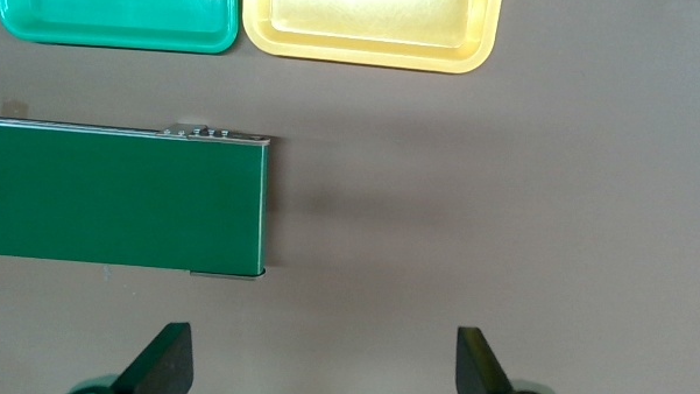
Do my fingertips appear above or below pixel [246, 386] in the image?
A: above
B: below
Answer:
A
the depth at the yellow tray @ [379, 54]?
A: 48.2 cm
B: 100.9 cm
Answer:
A
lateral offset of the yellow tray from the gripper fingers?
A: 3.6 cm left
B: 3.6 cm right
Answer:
B
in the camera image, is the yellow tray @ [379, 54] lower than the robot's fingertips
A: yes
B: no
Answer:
B
